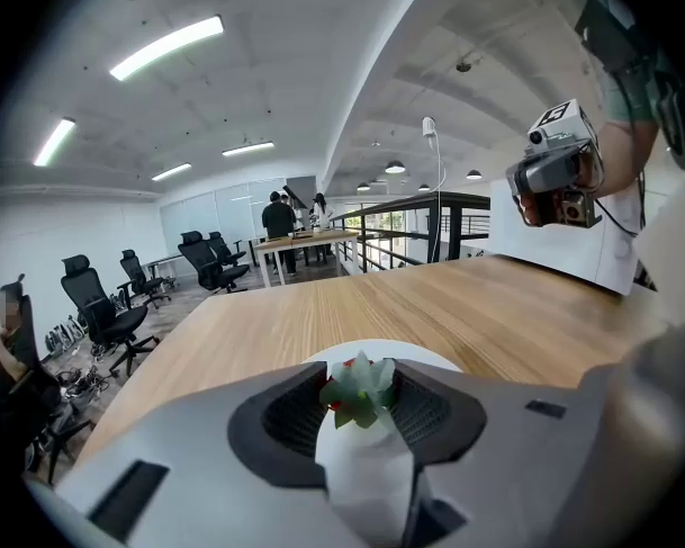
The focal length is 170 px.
the plate at (418, 353) observed depth: 13.6 centimetres.
range the strawberry at (360, 392) to the plate at (418, 353): 9.0 centimetres.
the spot at (324, 180) distance from viewpoint: 446.7 centimetres.
